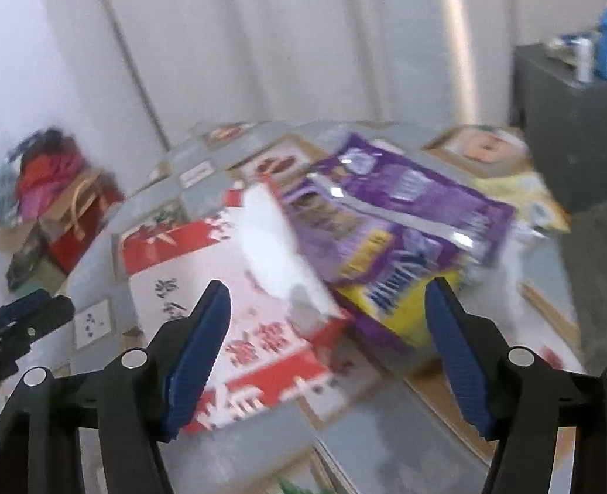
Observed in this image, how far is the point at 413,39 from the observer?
886 mm

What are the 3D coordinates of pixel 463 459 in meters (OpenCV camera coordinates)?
(0.081, 0.116, 0.156)

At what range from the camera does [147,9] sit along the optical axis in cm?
97.5

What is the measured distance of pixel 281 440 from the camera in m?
0.20

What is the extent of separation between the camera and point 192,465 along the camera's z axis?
0.19 meters

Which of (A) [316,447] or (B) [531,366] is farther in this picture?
(A) [316,447]

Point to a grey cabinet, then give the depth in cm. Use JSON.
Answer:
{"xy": [606, 128], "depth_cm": 63.5}

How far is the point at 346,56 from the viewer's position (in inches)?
40.81

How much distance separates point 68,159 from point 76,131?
0.366ft

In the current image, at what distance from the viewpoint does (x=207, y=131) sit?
2.049 feet

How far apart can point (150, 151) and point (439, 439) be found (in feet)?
4.92

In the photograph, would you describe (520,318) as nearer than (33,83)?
Yes

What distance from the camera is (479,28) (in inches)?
30.72

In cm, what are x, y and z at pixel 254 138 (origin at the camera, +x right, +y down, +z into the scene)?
(-7.6, -16.3, 53.7)

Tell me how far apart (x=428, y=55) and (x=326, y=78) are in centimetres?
34.7

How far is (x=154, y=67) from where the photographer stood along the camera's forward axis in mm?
1139

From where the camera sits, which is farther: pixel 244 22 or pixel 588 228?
pixel 244 22

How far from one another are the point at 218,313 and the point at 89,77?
53.57 inches
